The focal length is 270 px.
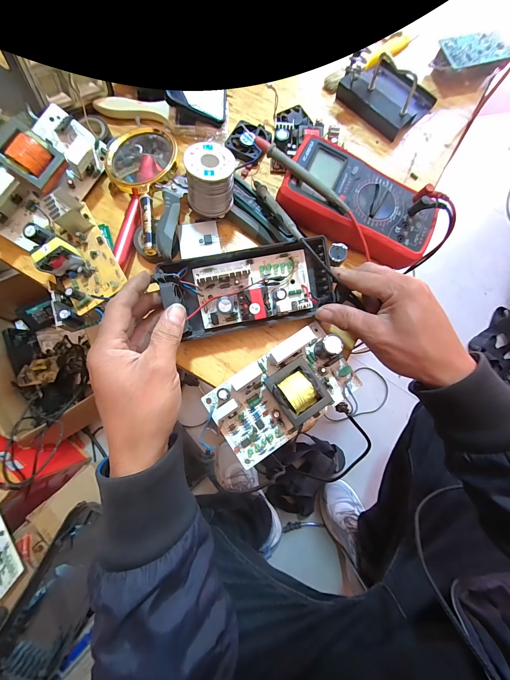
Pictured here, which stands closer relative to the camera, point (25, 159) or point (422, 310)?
point (422, 310)

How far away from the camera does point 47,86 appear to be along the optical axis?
1.067ft

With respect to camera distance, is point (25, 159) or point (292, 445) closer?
point (25, 159)

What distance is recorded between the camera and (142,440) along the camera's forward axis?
202 mm

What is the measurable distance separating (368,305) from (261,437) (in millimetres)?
189

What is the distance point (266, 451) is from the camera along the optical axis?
28.6cm

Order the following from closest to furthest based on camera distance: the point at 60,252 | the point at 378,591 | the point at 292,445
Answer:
the point at 60,252 → the point at 378,591 → the point at 292,445

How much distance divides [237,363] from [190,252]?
0.14m

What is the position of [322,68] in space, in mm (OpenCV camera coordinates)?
(96, -386, 382)

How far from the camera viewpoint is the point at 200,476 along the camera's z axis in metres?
0.77

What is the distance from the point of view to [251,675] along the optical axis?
11.06 inches

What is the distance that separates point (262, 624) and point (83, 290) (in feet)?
1.41

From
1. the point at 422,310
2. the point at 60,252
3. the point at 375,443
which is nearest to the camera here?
the point at 422,310

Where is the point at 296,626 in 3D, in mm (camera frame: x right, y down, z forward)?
(50, 345, 323)

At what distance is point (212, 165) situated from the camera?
0.916 ft

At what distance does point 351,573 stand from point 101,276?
0.84 metres

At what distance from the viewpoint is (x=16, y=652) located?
397 millimetres

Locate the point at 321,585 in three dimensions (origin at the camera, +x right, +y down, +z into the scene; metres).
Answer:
(0.174, 0.637, 0.696)

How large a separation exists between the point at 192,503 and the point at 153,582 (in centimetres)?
6.2

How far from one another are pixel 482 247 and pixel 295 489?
3.352ft

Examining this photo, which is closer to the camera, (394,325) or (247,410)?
(394,325)

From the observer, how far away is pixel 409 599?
351 mm

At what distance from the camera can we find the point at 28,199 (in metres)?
0.31
